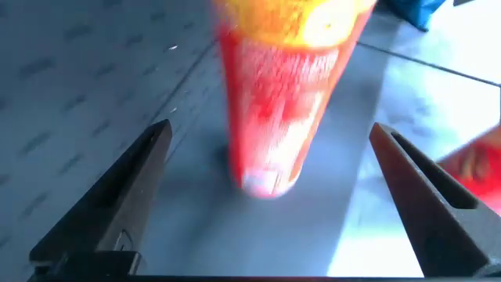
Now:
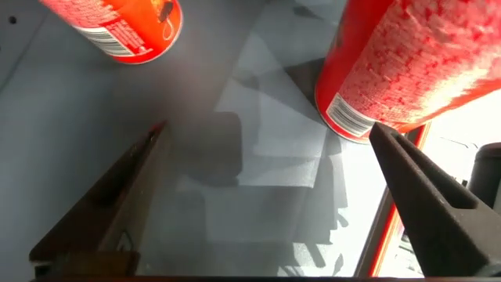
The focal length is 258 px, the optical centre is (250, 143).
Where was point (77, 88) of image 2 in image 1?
[214, 212]
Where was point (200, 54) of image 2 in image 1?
[321, 187]
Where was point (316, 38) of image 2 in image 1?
hidden
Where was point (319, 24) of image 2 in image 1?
hidden
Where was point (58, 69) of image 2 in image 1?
[196, 193]
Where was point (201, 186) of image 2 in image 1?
out of view
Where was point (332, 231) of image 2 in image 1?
out of view
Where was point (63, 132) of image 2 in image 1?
[204, 256]
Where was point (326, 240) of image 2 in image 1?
out of view
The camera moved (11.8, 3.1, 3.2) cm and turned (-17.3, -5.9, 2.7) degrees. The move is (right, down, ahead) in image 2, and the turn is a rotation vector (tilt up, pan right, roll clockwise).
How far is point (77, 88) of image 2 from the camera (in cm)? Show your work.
Match in image 1: (214, 212)
Lens distortion: small
Corrected for the turn = (214, 212) rotated by (17.3, 5.9, -2.7) degrees = (243, 133)
Parallax in x = 243 − 77 = 166 px
Pixels from centre = 243 − 250 = -7 px
Depth = (focal length × move right − pixels from centre × move ahead) ÷ parallax = (258 × 11.8 − (-7) × 3.2) ÷ 166 = (3044.4 − (-22.4)) ÷ 166 = 3066.8 ÷ 166 = 18.5 cm
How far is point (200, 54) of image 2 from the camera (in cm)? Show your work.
Match in image 1: (321, 187)
Lens distortion: small
Corrected for the turn = (321, 187) rotated by (17.3, 5.9, -2.7) degrees = (351, 104)
Parallax in x = 351 − 200 = 151 px
Pixels from centre = 351 − 250 = 101 px
Depth = (focal length × move right − pixels from centre × move ahead) ÷ parallax = (258 × 11.8 − 101 × 3.2) ÷ 151 = (3044.4 − 323.2) ÷ 151 = 2721.2 ÷ 151 = 18.0 cm
